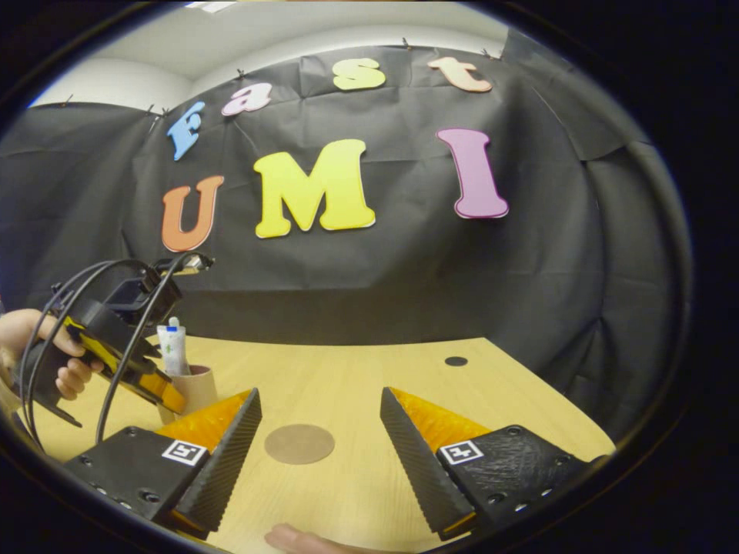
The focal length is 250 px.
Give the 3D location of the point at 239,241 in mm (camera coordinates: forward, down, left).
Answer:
(674, -126, 394)

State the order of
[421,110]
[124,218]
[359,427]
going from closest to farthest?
1. [359,427]
2. [421,110]
3. [124,218]

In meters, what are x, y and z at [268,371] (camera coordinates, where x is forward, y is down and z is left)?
(0.489, 0.245, 0.222)

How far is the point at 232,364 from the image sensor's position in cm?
50.5

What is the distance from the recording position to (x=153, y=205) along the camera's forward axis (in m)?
0.690

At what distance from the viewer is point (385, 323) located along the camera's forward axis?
647 millimetres

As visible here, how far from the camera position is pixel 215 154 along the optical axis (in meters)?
0.690

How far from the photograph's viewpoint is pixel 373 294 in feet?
2.092

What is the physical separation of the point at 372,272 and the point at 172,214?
0.800 m

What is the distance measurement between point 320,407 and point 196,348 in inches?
19.63

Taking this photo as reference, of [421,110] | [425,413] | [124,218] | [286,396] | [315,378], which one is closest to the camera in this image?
[425,413]

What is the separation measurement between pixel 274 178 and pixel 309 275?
36.2 centimetres

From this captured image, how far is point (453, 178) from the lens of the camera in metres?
0.578

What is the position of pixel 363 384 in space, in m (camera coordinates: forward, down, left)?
(0.443, 0.237, 0.004)

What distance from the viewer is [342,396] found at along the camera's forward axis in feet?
1.299

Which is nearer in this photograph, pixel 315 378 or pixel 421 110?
pixel 315 378

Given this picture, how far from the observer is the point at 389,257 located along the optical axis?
24.58 inches

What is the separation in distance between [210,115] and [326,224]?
85.7cm

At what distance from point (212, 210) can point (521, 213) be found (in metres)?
0.958

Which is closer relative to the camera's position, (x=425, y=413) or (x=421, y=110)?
(x=425, y=413)

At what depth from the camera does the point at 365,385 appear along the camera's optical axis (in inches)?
17.22

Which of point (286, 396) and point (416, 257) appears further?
point (416, 257)

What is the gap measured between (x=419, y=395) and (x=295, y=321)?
0.420 m
